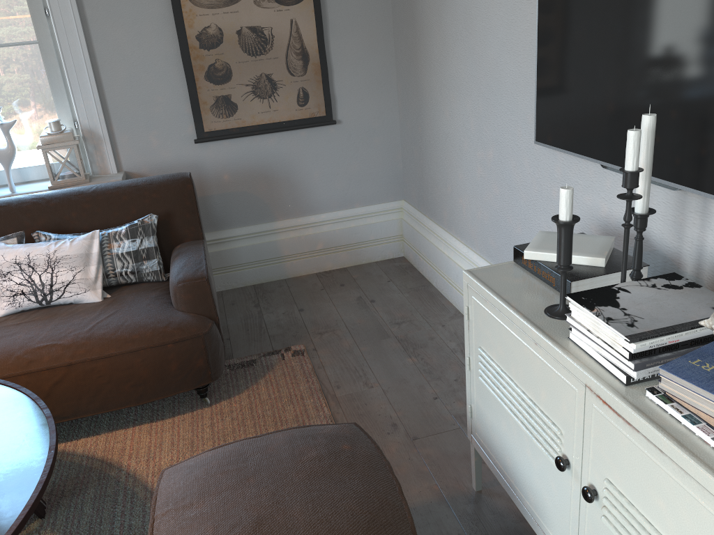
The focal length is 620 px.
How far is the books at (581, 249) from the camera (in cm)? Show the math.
Opposite edges: (529, 243), (612, 251)
True size ≈ 21.9 cm
Size in the image = sqrt((612 - 529)^2 + (251 - 243)^2) = 83 px
Depth = focal length * true size / size in the image = 620 * 21.9 / 83 = 163.6 cm
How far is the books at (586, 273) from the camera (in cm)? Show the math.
Opposite edges: (513, 261), (647, 268)
True size ≈ 35.2 cm
Size in the image = sqrt((647 - 513)^2 + (268 - 261)^2) = 134 px
Depth = focal length * true size / size in the image = 620 * 35.2 / 134 = 162.9 cm
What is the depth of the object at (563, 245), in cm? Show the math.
Opposite edges: (568, 186), (555, 319)
True size ≈ 29.8 cm
Size in the image = sqrt((568 - 555)^2 + (319 - 186)^2) = 134 px
Depth = focal length * true size / size in the image = 620 * 29.8 / 134 = 137.9 cm
